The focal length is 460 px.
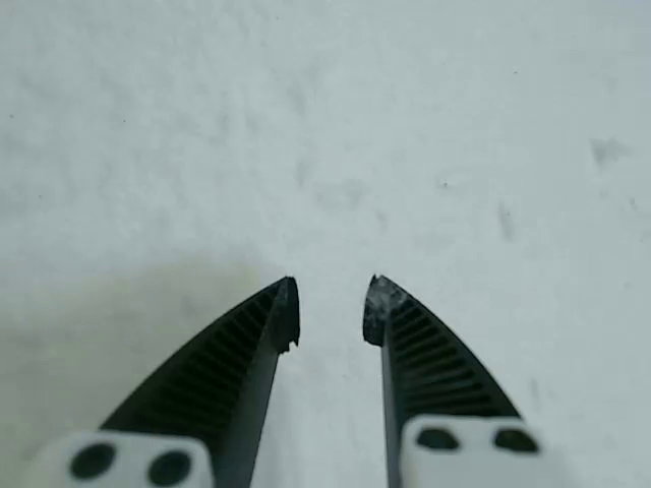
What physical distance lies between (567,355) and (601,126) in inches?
4.96

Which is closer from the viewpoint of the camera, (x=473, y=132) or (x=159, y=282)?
(x=159, y=282)

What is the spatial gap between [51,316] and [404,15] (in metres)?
0.194

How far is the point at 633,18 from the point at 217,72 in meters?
0.262

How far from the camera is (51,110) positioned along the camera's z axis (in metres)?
0.155

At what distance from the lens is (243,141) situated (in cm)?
17.7

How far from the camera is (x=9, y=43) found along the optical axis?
0.156 metres

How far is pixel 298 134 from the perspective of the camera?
0.611 feet

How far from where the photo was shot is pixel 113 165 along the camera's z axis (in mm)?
158

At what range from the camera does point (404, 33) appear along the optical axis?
0.217m

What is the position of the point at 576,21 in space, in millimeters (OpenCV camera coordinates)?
(137, -127, 262)

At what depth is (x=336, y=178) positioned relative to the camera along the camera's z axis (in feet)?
0.618

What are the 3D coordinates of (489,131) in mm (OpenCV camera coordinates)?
(74, -54, 222)

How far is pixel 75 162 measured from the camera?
154 millimetres

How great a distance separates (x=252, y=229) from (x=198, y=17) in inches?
3.47

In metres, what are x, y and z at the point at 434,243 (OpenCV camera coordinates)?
(0.043, 0.000, 0.200)

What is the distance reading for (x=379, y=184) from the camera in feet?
0.643

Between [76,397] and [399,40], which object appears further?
[399,40]

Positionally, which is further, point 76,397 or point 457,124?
point 457,124

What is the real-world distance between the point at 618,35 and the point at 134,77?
271mm

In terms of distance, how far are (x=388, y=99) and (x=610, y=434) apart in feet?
0.602
